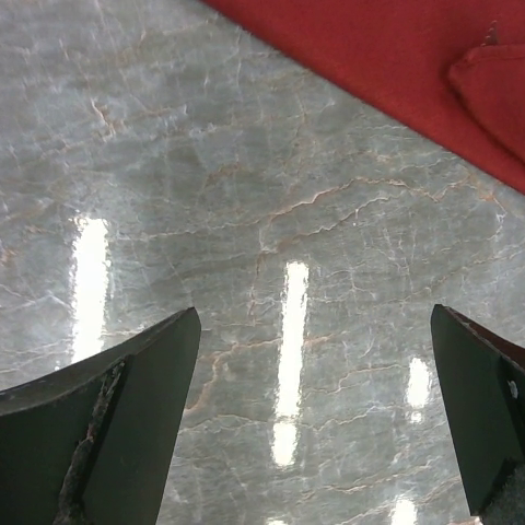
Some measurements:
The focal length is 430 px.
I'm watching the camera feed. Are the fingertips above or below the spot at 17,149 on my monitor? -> Below
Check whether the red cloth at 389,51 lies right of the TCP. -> Yep
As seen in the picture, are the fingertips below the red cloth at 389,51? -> Yep
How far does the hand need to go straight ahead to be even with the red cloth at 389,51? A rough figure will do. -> 0.21 m
